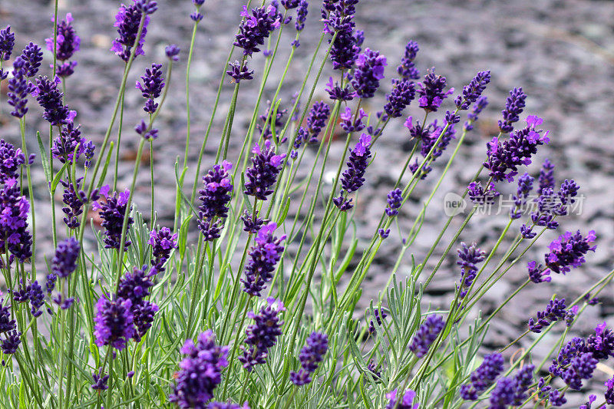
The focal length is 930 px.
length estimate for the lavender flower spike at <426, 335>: 1.3in
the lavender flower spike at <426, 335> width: 0.6in
